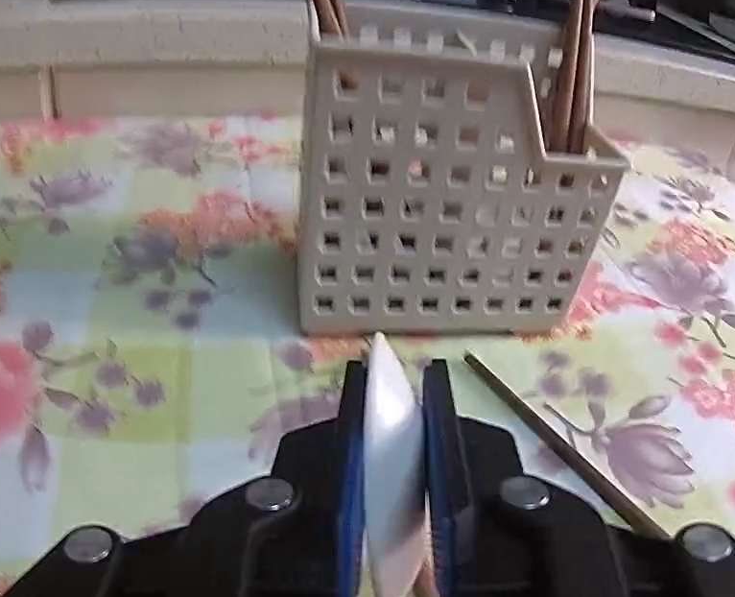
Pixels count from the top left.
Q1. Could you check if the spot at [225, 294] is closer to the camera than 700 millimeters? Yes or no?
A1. yes

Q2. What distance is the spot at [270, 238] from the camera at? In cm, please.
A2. 35.8 centimeters

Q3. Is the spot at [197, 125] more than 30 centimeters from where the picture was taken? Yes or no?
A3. yes

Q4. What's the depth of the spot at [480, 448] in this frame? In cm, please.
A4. 9.5 centimeters

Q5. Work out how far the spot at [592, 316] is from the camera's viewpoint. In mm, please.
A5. 335 millimeters

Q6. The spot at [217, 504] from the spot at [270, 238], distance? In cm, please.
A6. 28.7 centimeters

